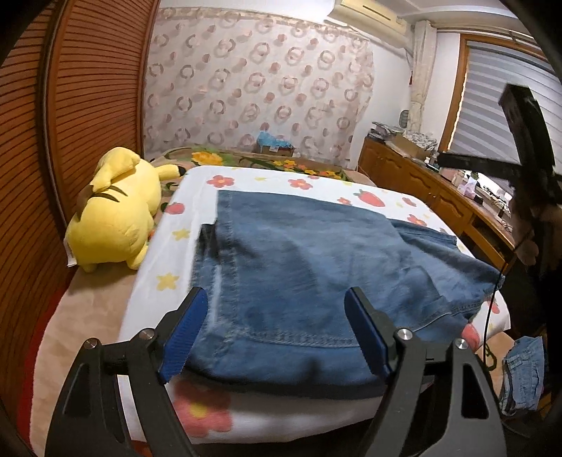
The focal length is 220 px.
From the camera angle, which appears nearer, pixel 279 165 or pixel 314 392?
pixel 314 392

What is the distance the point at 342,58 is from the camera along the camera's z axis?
149.3cm

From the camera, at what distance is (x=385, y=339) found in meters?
0.068

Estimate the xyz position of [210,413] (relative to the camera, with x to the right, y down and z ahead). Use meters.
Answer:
(-0.047, 0.128, 0.114)

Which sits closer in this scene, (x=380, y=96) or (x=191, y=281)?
(x=191, y=281)

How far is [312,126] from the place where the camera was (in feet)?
6.317

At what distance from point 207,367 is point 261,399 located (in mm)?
55

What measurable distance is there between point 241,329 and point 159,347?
9.1cm

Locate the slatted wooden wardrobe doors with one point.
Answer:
(70, 105)

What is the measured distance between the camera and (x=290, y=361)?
0.128 metres

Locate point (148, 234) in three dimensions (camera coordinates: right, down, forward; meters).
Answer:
(-0.335, -0.007, 0.508)

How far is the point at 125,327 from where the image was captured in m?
0.150

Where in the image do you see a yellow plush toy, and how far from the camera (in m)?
(116, 218), 0.372 m

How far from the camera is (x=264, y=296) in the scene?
18.7cm

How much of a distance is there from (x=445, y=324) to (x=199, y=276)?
0.257 metres

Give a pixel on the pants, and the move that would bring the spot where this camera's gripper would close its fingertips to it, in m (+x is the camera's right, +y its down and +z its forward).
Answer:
[309, 267], offset (0.034, -0.004, 0.084)

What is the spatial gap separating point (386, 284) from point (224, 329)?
168 millimetres

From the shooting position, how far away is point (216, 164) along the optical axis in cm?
113.8

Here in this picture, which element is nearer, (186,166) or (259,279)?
(259,279)

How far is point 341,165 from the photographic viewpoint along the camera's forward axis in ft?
7.135
